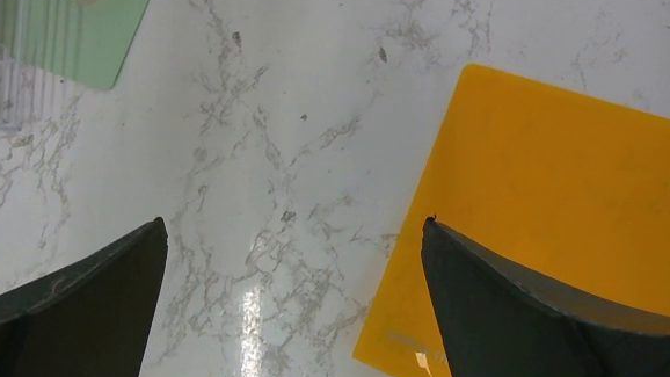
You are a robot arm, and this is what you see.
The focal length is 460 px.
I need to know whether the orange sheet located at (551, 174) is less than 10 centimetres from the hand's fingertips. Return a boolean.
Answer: false
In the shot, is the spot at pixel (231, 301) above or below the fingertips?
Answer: below
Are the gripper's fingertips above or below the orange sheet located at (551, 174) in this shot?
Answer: below
